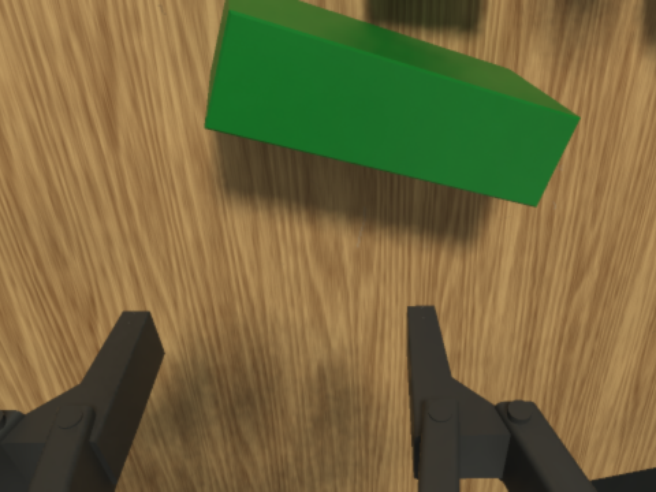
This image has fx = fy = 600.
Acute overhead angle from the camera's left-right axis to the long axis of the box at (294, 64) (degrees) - 16 degrees
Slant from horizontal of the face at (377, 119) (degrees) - 0 degrees
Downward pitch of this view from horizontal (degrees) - 58 degrees
